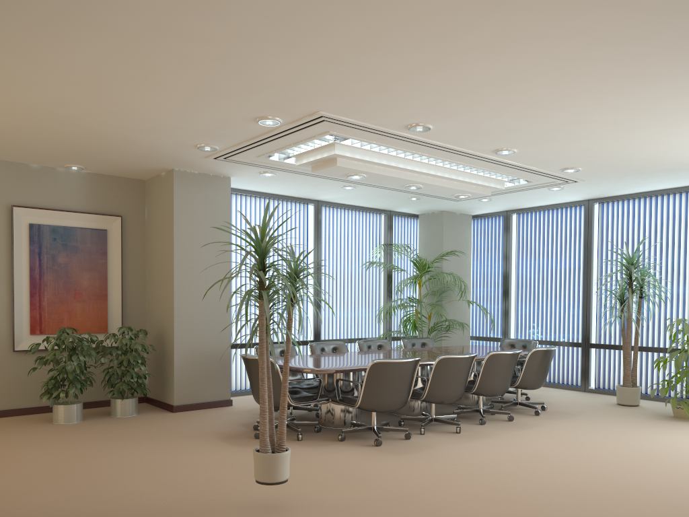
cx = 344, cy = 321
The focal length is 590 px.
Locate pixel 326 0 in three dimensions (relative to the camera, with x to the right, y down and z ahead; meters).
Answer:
(-0.10, -1.75, 3.23)

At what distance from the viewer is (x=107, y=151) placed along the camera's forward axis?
6.53m

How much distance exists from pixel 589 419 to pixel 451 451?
255cm

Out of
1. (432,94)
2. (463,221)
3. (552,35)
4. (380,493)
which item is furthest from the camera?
(463,221)

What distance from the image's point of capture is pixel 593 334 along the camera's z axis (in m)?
9.43

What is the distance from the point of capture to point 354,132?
18.9ft

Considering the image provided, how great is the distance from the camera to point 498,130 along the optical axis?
5.65 metres

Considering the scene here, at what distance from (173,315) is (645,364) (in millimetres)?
6765

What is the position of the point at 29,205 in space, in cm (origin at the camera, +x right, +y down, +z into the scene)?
(-381, -140, 718)

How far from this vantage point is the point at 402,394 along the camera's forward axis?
591cm

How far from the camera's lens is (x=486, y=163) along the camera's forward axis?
22.6 feet

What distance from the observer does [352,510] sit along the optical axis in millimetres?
3990

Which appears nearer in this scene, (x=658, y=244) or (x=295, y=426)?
(x=295, y=426)

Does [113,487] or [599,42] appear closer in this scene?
[599,42]

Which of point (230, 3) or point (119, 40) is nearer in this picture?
point (230, 3)

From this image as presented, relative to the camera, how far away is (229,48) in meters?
3.86

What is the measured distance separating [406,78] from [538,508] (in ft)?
10.5

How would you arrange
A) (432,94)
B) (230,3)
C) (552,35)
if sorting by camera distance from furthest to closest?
(432,94) → (552,35) → (230,3)

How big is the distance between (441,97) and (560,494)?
126 inches

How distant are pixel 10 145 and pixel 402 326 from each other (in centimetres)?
626

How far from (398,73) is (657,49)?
5.51 ft

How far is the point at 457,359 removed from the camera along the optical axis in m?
6.22

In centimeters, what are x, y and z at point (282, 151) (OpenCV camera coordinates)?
(-68, -188, 654)
